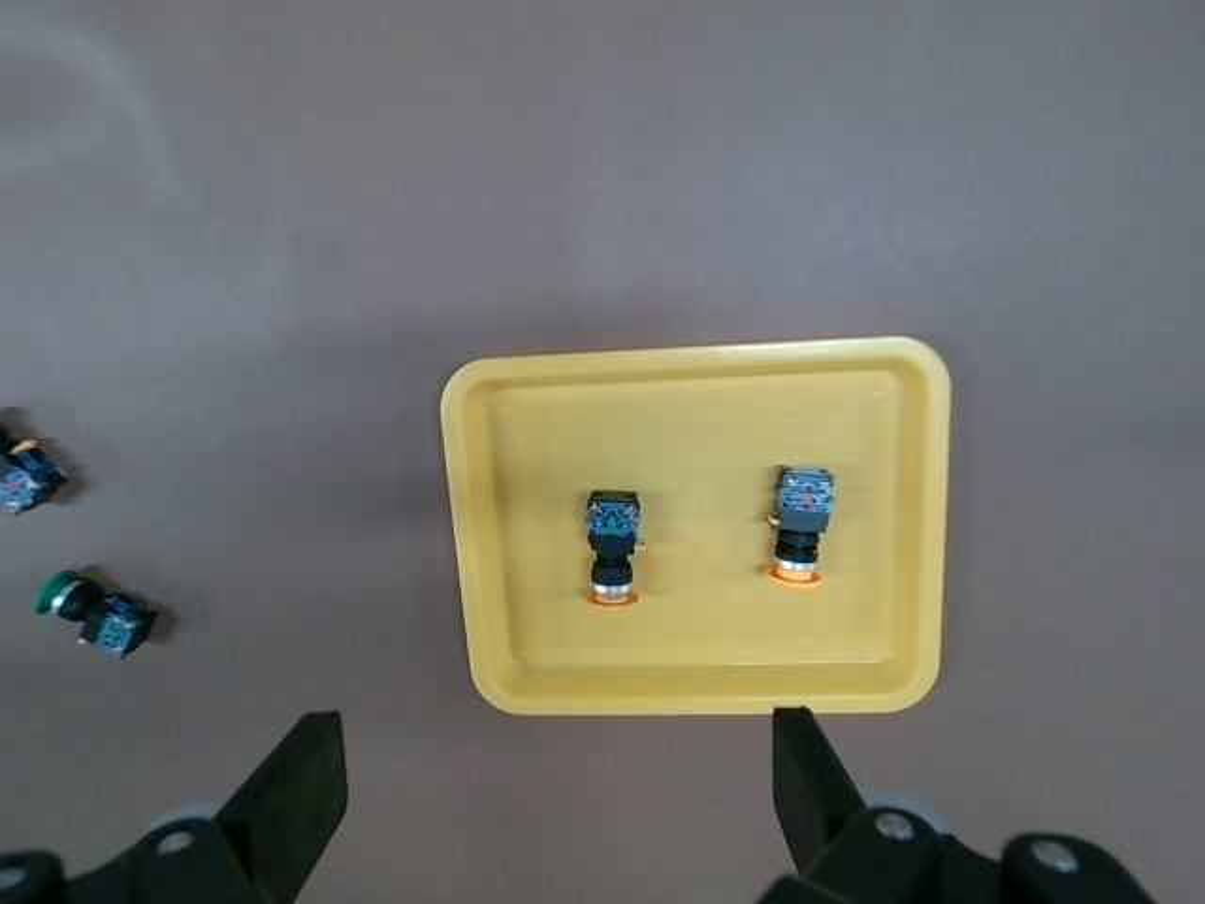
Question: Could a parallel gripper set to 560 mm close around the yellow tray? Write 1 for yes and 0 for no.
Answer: 1

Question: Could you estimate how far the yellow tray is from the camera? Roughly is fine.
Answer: Close to 509 mm.

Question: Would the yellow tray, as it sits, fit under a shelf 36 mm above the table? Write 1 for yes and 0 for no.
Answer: 1

